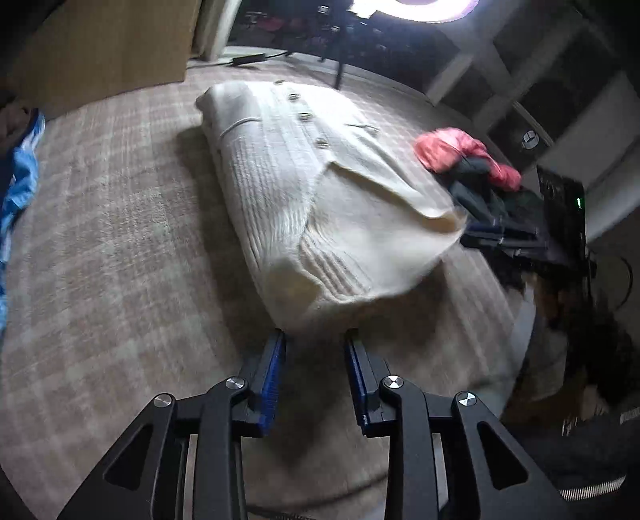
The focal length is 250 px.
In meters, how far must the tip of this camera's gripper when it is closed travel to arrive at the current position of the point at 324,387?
0.075

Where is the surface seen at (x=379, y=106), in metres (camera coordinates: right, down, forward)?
(0.148, -0.400, 0.494)

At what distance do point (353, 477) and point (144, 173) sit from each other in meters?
0.347

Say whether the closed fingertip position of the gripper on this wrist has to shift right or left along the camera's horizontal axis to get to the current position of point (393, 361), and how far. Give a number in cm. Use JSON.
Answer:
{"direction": "right", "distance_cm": 7.0}

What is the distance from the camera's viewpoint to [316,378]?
0.179 m

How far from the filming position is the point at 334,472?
5.81 inches

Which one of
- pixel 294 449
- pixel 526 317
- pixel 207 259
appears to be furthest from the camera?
pixel 526 317

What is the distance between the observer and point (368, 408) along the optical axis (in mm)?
68

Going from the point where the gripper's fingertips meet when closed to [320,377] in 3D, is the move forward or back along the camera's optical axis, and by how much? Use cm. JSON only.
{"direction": "forward", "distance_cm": 5.0}

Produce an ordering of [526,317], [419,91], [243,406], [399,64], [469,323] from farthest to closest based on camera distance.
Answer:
[419,91] > [399,64] > [526,317] > [469,323] > [243,406]

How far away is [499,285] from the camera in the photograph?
0.353 metres

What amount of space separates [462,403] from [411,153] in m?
0.467

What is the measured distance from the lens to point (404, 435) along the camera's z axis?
0.170 feet

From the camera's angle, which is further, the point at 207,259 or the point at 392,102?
the point at 392,102

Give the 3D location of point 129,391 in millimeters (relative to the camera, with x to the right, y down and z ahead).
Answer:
(-134, 86, 119)

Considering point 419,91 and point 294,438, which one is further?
point 419,91

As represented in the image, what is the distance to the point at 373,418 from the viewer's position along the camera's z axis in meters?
0.064

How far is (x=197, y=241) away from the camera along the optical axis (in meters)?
0.190

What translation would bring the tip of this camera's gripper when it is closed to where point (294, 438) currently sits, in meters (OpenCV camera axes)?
(-0.018, 0.091, 0.021)

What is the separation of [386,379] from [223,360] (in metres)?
0.127

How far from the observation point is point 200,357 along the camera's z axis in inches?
6.06

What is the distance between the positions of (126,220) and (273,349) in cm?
18.6

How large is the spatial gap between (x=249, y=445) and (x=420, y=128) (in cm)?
71.5

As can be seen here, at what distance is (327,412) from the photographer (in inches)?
6.70

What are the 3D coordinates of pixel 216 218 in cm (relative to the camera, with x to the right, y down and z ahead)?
(-9.3, -4.6, 20.6)

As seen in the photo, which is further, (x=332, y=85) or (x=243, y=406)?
(x=332, y=85)

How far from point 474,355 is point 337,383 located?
205 millimetres
